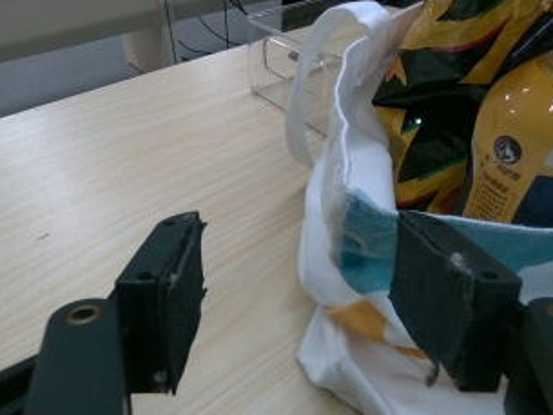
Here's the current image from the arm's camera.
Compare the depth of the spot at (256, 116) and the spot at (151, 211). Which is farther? spot at (256, 116)
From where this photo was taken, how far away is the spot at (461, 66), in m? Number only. 0.186
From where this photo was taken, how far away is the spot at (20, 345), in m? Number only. 0.212
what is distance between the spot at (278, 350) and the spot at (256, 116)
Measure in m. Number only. 0.251
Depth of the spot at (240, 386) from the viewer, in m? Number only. 0.197
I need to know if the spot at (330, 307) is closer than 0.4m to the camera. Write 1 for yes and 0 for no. 1
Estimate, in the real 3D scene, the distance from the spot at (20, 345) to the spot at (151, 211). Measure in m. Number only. 0.120
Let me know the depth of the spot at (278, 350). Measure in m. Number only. 0.211
